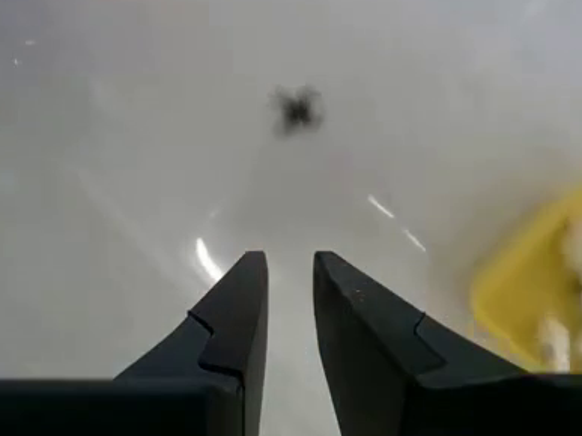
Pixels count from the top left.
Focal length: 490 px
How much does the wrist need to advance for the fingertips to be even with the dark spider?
8.4 inches.
